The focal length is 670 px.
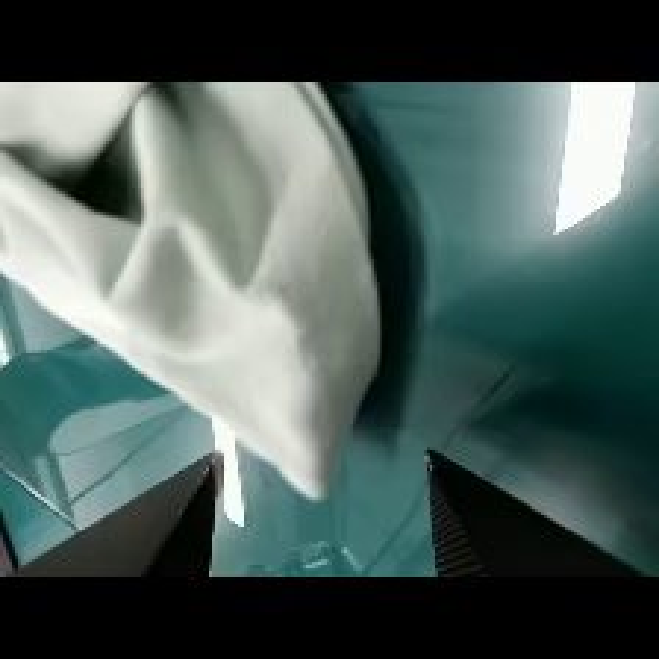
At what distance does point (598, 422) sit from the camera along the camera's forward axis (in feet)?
0.440

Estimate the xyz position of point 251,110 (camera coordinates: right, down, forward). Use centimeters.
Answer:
(-0.7, -5.4, 14.3)

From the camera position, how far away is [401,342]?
6.27 inches

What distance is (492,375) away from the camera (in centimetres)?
14.6

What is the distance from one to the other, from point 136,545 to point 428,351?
0.078 meters

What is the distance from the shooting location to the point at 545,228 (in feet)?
0.408

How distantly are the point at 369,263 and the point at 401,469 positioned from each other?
2.36 inches

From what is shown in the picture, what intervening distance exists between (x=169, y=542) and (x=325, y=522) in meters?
0.092

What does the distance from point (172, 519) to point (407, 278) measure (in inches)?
2.85

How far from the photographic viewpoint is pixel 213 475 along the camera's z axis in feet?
0.517

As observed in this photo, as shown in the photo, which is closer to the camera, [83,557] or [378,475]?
[83,557]

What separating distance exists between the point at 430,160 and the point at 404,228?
16 millimetres

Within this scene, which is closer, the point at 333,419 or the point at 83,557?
the point at 83,557

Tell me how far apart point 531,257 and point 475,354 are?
1.03 inches

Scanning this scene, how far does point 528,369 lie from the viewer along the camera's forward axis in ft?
0.458

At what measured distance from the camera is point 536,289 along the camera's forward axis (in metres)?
0.131

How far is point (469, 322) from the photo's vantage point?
0.473ft

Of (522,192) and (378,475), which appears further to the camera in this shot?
(378,475)

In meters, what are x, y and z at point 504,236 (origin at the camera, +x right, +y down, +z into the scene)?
(0.042, -0.025, 0.131)

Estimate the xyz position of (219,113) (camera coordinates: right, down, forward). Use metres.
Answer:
(-0.015, -0.055, 0.146)

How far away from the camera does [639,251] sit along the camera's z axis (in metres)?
0.116
